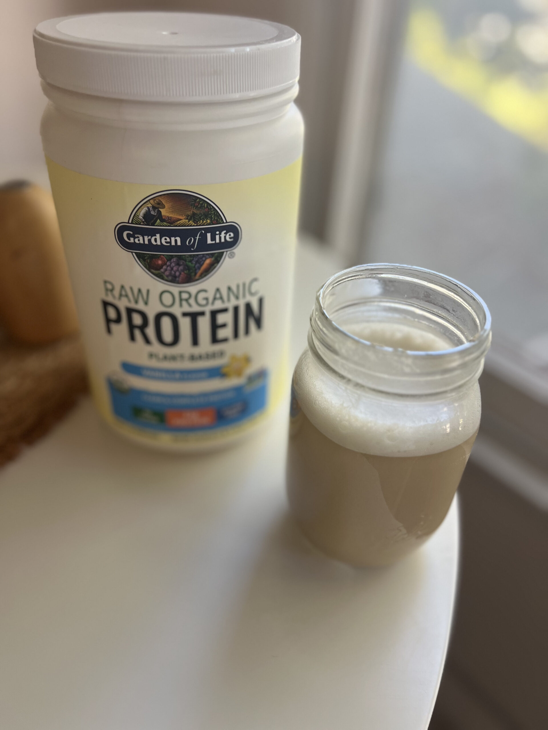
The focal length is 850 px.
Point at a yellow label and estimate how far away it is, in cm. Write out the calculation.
Location: (181, 298)
Opposite edges: (159, 186), (207, 442)
Apparent span = √((207 - 159)² + (442 - 186)²) = 260 px
Real span ≈ 12.2 cm
Distance from the camera = focal length × real span / apparent span = 850 × 12.2 / 260 = 39.9 cm
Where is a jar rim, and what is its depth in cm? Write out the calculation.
Location: (397, 358)
Opposite edges: (310, 328), (490, 338)
Apparent span = √((490 - 310)² + (338 - 328)²) = 180 px
Real span ≈ 7.3 cm
Distance from the camera = focal length × real span / apparent span = 850 × 7.3 / 180 = 34.5 cm
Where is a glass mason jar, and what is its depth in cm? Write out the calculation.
Location: (384, 410)
Opposite edges: (353, 563), (414, 268)
Apparent span = √((414 - 353)² + (563 - 268)²) = 301 px
Real span ≈ 12.9 cm
Distance from the camera = focal length × real span / apparent span = 850 × 12.9 / 301 = 36.4 cm
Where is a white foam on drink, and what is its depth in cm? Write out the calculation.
Location: (387, 410)
Opposite edges: (295, 387), (478, 417)
Apparent span = √((478 - 295)² + (417 - 387)²) = 185 px
Real span ≈ 7.7 cm
Distance from the camera = focal length × real span / apparent span = 850 × 7.7 / 185 = 35.4 cm
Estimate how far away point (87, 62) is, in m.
0.334
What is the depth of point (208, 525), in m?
0.423
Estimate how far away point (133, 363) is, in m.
0.419
